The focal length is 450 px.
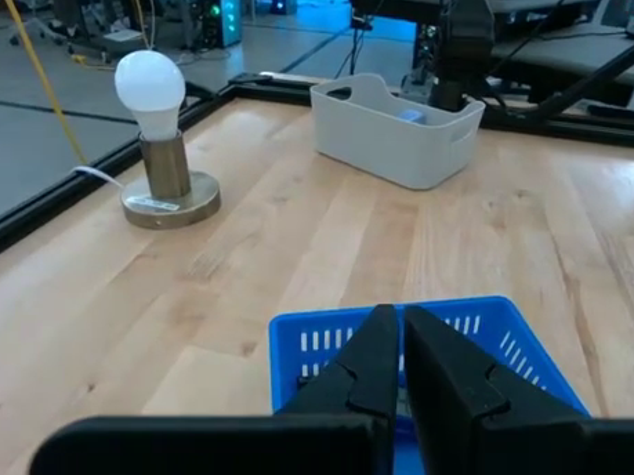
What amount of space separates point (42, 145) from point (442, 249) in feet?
9.819

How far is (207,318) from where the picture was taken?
13.68 inches

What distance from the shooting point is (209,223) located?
0.462 m

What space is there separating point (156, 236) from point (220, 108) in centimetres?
37.6

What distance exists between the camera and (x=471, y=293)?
37.3 centimetres

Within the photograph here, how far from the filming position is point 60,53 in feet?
15.096

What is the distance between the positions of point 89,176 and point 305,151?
0.261 meters

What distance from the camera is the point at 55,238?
435 mm

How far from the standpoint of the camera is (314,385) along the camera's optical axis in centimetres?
6.6

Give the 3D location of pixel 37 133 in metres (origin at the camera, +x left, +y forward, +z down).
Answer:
(1.732, 2.936, -0.650)

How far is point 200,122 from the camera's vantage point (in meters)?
0.700

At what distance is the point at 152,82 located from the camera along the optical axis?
1.327 ft

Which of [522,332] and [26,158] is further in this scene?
[26,158]

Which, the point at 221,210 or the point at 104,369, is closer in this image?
the point at 104,369

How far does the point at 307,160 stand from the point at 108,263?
0.278 metres

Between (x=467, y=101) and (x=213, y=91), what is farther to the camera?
(x=213, y=91)

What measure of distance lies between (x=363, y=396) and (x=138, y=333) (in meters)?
0.309

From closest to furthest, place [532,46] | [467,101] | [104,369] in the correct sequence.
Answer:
[104,369] → [467,101] → [532,46]

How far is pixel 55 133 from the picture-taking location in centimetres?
294.5

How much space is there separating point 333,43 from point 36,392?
4.962 m

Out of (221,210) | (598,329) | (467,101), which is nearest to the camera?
(598,329)

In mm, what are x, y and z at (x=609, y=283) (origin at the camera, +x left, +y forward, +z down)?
(-267, 384, 42)

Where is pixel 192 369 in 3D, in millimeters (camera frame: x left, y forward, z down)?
(83, 307, 89)
